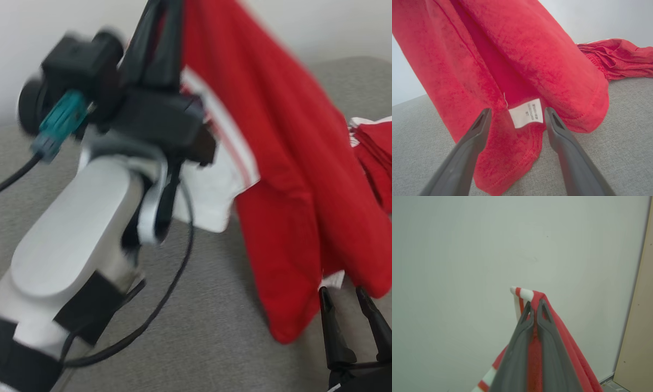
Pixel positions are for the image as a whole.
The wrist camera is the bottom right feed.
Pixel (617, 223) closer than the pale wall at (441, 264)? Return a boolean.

false

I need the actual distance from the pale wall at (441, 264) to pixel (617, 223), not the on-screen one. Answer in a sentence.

The segment joining the pale wall at (441, 264) and pixel (617, 223) has a length of 0.857 meters.

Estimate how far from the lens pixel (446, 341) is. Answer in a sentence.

In this image, the depth of pixel (446, 341) is roughly 0.431 meters.

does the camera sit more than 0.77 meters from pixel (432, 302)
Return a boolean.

false

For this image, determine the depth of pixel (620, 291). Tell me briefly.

The camera is separated from pixel (620, 291) by 0.798 meters.

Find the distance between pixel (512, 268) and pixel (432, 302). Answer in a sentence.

In the real scene, pixel (512, 268) and pixel (432, 302) are separated by 0.270 meters, point to point.

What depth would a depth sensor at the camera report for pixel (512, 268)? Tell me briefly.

The camera depth at pixel (512, 268) is 0.486 meters.

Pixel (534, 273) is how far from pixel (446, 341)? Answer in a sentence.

Taking depth into account, pixel (446, 341) and pixel (534, 273) are 0.390 meters apart.

